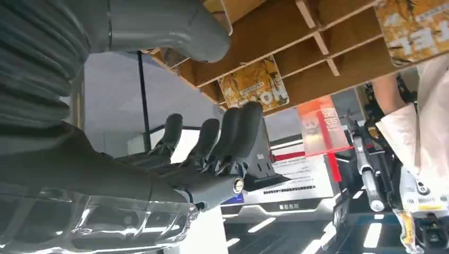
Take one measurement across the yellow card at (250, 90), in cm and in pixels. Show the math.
Physical size ≈ 5.3 cm
Opposite edges: (225, 101), (281, 79)
Size in the image = √((281 - 225)² + (101 - 79)²) = 60 px
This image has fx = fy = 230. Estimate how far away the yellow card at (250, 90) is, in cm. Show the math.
Distance from the camera = focal length · physical size / size in the image = 230 · 5.3 / 60 = 20.3 cm
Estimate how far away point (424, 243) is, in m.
1.580
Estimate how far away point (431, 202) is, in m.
1.557
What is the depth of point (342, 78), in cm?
17.7
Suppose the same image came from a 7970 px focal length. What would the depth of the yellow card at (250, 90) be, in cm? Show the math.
Distance from the camera = focal length · physical size / size in the image = 7970 · 5.3 / 60 = 704.0 cm
